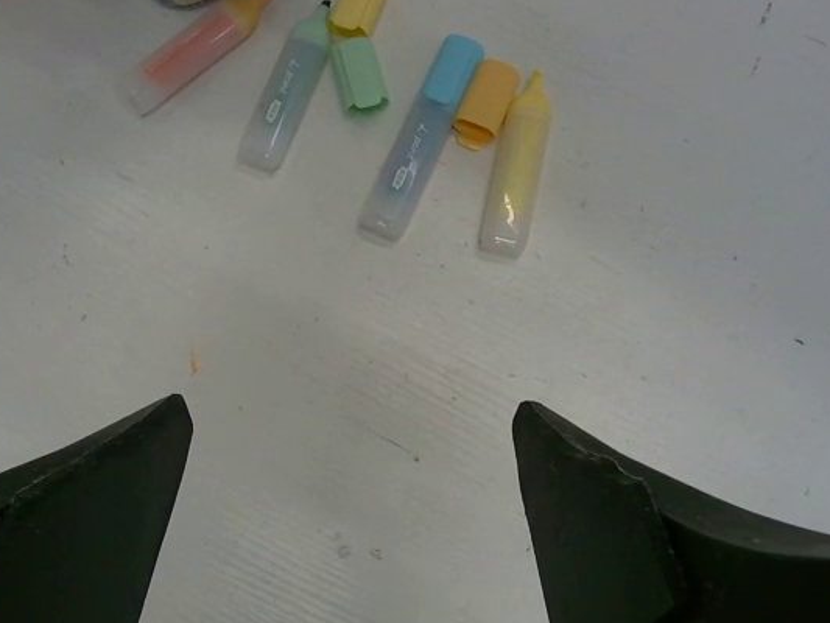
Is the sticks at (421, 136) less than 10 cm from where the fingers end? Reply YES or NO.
NO
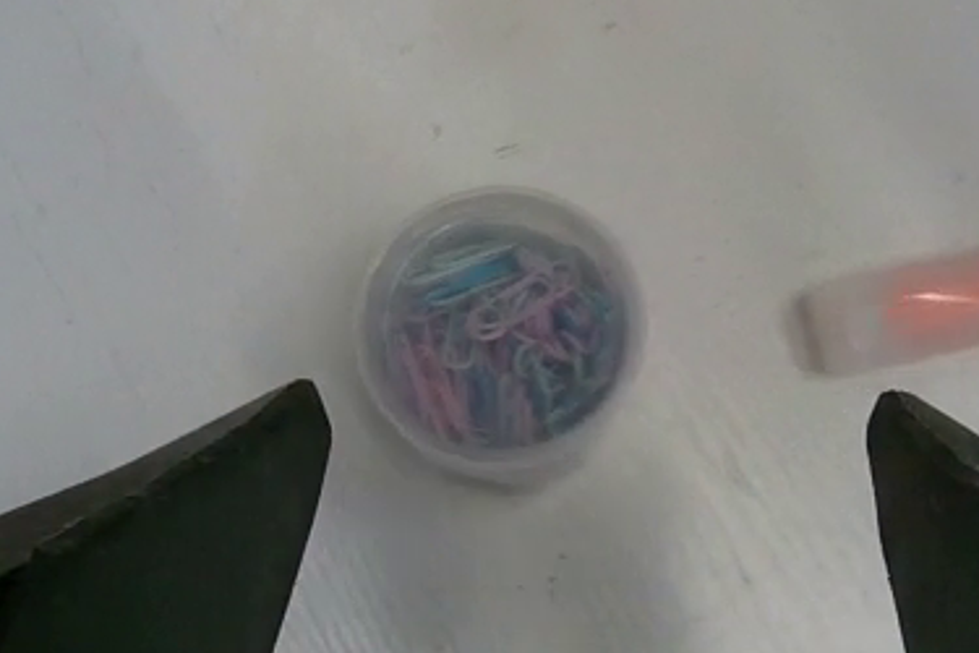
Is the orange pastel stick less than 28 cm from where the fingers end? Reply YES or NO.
YES
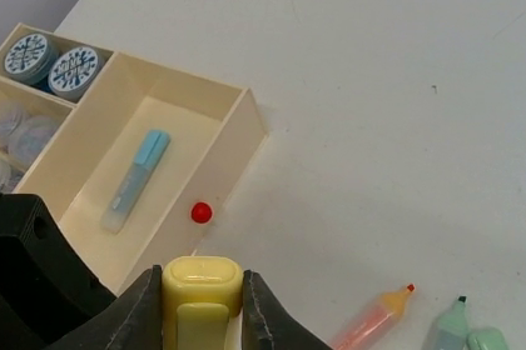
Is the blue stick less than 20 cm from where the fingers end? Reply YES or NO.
NO
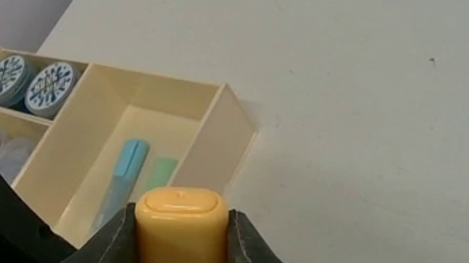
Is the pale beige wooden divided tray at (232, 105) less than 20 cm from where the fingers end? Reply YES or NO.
NO
